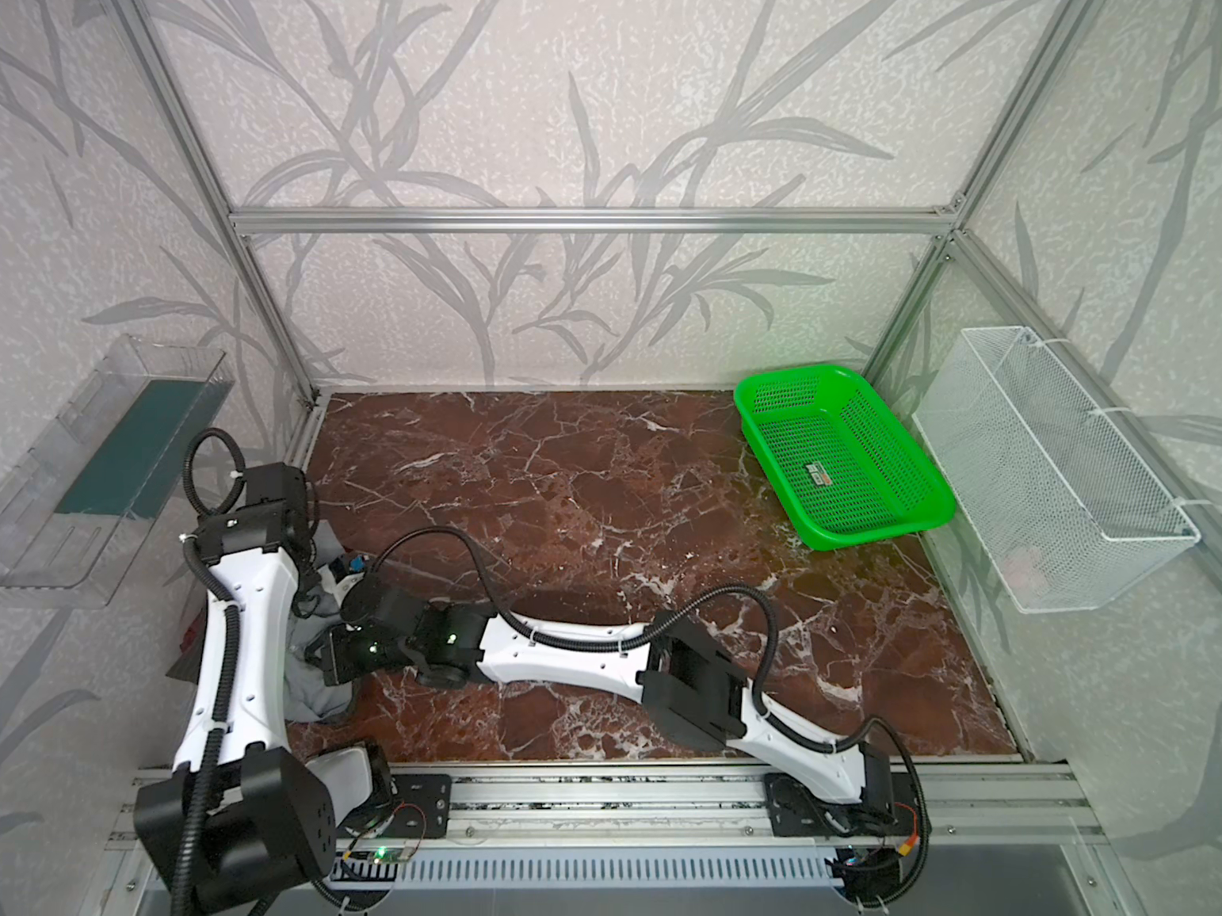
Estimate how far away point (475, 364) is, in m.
1.251
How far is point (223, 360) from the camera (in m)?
0.775
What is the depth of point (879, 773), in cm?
65.7
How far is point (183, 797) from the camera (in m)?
0.376
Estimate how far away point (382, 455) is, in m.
1.144
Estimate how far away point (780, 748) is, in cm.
59.5
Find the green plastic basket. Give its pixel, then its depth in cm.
(837, 466), 111.5 cm
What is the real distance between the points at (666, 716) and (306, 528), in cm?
39.8
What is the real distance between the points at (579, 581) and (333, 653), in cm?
41.1
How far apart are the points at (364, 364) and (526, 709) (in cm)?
77.4
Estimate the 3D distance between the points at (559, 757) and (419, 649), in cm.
30.6
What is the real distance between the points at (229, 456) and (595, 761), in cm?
61.4
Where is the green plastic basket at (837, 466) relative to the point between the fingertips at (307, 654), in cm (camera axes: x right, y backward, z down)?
85.6, -35.7, -23.0
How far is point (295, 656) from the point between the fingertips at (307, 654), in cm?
1.8
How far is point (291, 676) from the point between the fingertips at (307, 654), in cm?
3.1
